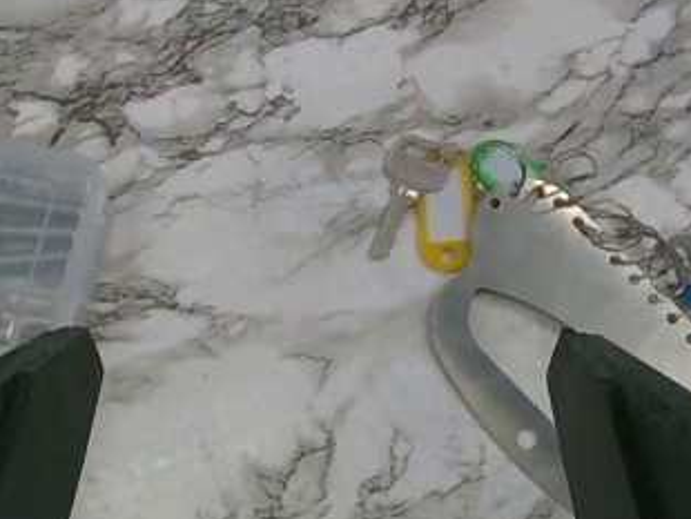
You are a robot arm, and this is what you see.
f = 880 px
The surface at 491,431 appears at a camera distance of 32.0 centimeters.
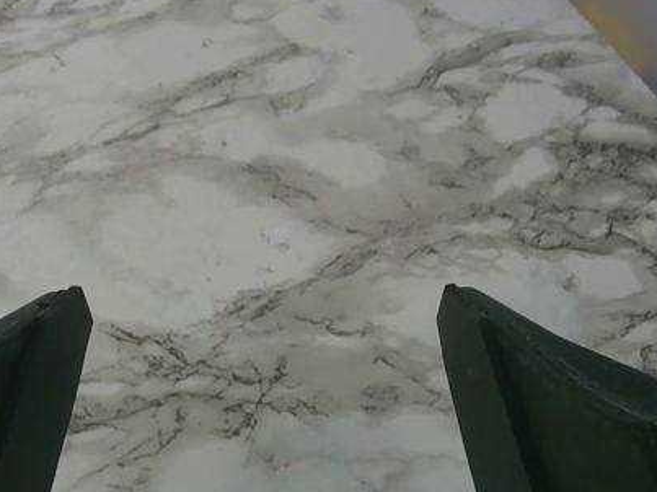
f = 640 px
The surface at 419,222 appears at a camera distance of 29.4 centimeters.
